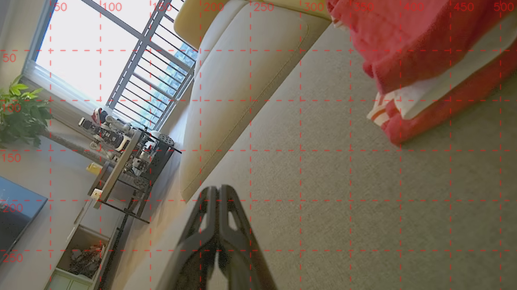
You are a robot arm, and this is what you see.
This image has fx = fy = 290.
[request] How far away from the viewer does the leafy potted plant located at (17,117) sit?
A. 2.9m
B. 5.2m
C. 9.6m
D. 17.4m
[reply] A. 2.9m
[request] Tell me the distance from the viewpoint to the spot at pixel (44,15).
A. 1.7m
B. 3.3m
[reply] B. 3.3m
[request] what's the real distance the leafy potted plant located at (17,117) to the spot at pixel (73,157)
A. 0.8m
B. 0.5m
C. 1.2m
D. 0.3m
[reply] A. 0.8m
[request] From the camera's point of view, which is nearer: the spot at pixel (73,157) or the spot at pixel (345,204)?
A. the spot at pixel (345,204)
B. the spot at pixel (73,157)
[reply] A. the spot at pixel (345,204)
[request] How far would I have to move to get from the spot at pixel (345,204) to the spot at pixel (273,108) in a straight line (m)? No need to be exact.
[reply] 0.2m
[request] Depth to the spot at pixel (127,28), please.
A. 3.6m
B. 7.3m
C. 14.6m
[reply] A. 3.6m
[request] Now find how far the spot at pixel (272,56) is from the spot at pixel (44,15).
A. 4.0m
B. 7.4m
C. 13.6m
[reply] A. 4.0m
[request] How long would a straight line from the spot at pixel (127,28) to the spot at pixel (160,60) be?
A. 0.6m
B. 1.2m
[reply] A. 0.6m
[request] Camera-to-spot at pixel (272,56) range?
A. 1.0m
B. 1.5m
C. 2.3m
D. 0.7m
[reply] D. 0.7m
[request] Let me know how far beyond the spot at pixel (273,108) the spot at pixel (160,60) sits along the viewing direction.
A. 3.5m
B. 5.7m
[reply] A. 3.5m
